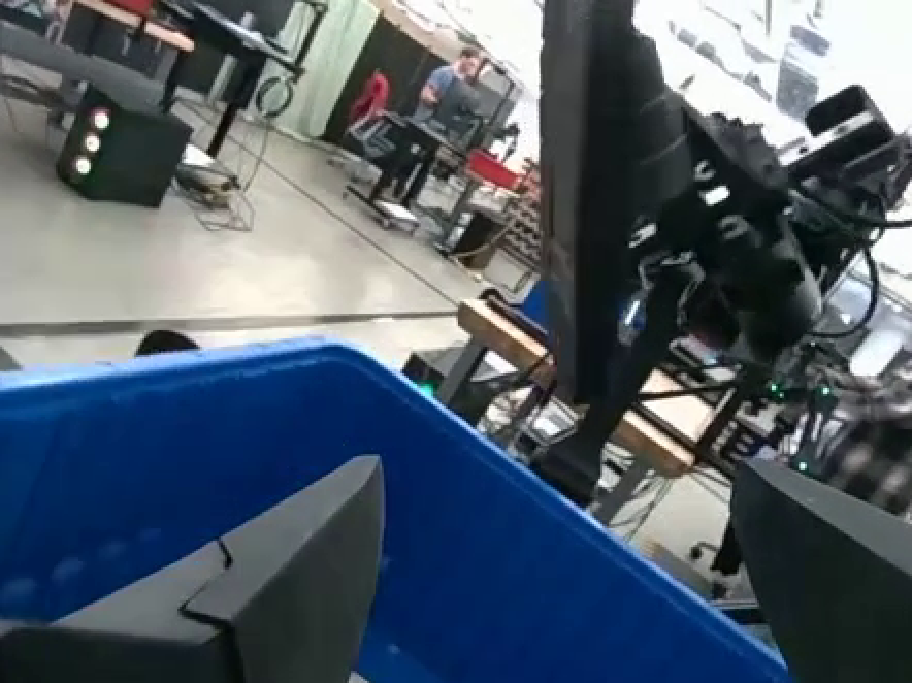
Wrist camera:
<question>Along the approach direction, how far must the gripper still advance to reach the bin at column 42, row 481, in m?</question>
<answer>0.201 m</answer>
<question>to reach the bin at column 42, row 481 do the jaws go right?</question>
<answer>no</answer>
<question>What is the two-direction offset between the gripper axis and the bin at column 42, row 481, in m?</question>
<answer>left 0.250 m, down 0.110 m</answer>
